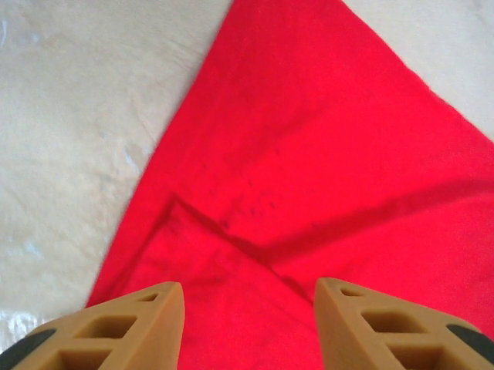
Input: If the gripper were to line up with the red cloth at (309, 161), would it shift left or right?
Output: right
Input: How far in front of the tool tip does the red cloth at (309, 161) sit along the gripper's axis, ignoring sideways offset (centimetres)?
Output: 13.5
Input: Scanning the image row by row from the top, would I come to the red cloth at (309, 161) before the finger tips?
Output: yes
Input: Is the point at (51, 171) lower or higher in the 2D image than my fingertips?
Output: higher
